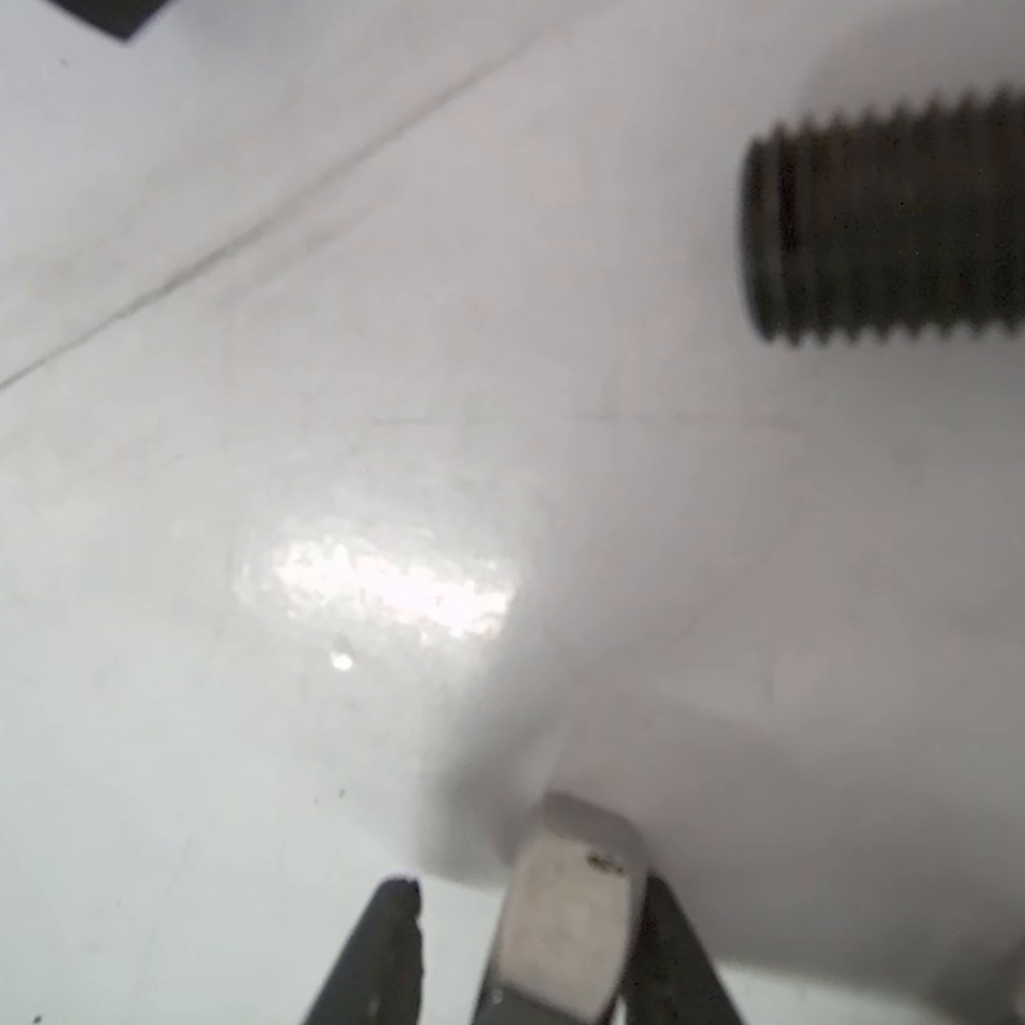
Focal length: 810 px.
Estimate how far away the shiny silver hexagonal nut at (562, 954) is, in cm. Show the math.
True span ≈ 1.4 cm
Opposite edges: (494, 937), (624, 971)
Span in pixels = √((624 − 494)² + (971 − 937)²) = 134 px
Depth = focal length × true span / span in pixels = 810 × 1.4 / 134 = 8.5 cm
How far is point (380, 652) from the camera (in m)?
0.094
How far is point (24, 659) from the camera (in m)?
0.110
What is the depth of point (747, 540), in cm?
7.7
